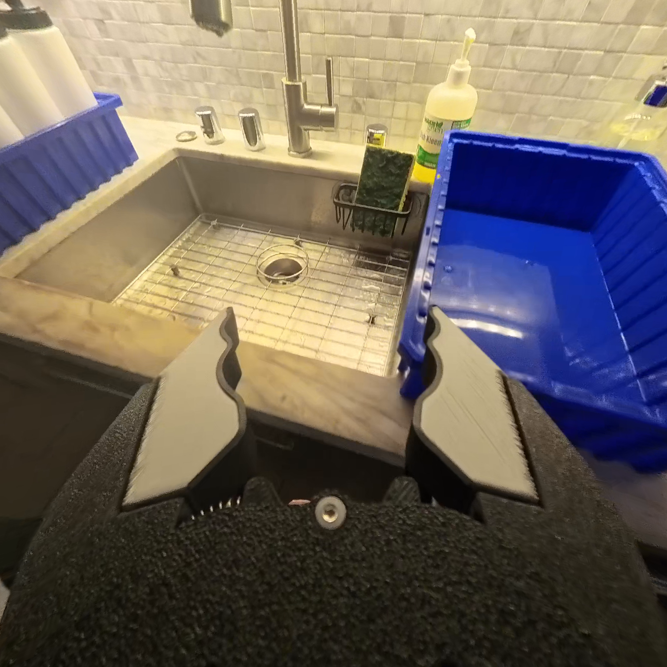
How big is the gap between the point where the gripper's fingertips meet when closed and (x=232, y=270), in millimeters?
559

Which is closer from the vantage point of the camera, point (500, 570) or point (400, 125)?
point (500, 570)

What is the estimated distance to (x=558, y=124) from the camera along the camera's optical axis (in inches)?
19.83

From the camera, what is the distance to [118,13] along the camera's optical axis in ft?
1.83

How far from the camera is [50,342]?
32.4 centimetres

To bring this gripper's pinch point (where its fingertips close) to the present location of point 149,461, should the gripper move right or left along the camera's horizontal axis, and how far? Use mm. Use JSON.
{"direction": "left", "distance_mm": 42}

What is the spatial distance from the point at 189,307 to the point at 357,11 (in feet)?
1.98

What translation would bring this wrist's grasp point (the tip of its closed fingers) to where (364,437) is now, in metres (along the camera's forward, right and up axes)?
(0.112, 0.029, -0.112)

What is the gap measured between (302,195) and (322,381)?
1.616 feet

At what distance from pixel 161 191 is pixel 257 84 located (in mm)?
307

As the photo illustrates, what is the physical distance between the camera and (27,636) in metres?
0.04

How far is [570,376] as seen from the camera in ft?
1.00

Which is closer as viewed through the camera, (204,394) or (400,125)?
(204,394)

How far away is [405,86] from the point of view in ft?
1.72

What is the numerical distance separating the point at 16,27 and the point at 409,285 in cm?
72.5

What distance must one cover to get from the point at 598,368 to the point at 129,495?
41.5 cm

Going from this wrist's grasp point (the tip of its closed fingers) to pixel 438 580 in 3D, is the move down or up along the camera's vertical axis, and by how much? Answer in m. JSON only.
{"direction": "down", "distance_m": 0.053}

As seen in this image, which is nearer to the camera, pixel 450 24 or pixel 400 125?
pixel 450 24

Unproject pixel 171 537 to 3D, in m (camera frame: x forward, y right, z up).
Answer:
(0.048, -0.028, -0.035)

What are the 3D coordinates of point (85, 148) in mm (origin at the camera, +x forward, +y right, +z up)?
(480, -426, 317)

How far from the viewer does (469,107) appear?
0.44 m

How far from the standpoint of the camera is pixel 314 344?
526 mm

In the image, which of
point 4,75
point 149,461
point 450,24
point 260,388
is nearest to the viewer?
point 149,461

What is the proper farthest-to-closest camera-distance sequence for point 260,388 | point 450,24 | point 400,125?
point 400,125 → point 450,24 → point 260,388

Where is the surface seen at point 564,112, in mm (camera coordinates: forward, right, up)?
(489, 404, 387)

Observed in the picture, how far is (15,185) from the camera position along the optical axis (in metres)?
0.41

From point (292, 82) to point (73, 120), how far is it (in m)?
0.36
